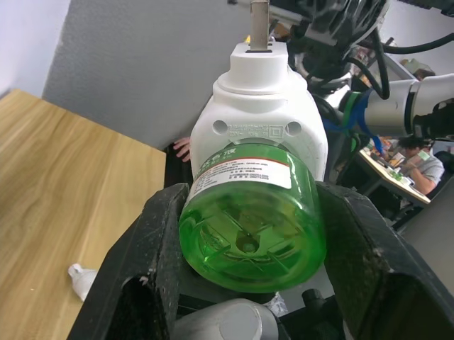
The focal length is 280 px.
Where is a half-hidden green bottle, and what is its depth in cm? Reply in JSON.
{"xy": [252, 236], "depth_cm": 8.2}
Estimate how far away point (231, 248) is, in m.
0.086
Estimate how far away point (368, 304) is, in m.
0.062
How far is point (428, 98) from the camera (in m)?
0.275
